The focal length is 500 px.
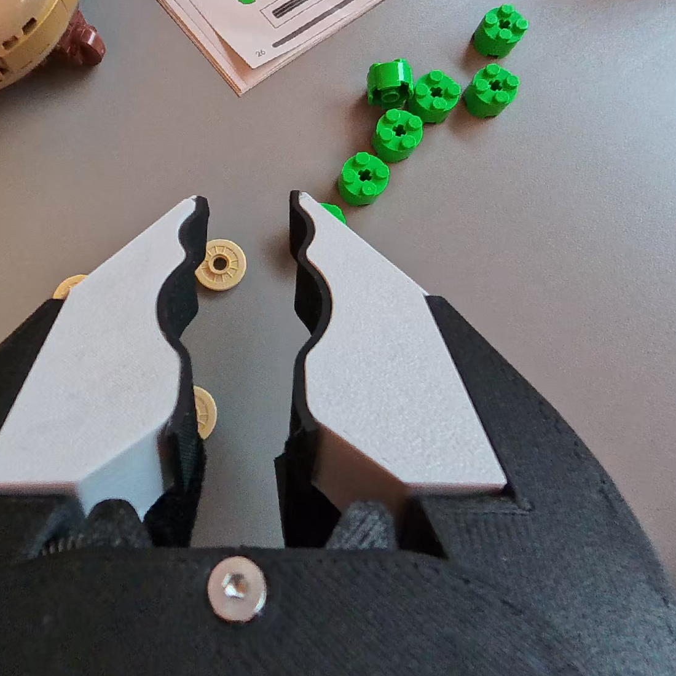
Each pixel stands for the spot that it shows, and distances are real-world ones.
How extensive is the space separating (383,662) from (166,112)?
171 millimetres

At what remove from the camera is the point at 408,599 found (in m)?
0.06

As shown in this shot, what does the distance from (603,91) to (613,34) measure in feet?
0.09

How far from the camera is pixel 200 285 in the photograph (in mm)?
161

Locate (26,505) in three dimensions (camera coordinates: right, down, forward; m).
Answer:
(-0.039, 0.020, 0.061)

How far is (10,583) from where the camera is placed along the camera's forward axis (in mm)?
51

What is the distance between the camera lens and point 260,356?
163mm

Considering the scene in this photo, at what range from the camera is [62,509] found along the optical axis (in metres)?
0.06

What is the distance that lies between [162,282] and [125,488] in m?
0.04

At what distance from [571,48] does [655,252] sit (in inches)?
3.24

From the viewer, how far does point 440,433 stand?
77mm

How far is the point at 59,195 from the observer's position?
0.15m

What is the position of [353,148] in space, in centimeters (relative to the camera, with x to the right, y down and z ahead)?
(0.5, -7.0, 17.4)

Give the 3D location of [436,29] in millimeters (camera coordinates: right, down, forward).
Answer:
(38, -121, 183)

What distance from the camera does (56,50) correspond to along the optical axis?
0.472 ft

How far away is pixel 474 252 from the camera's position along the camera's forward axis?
178 millimetres
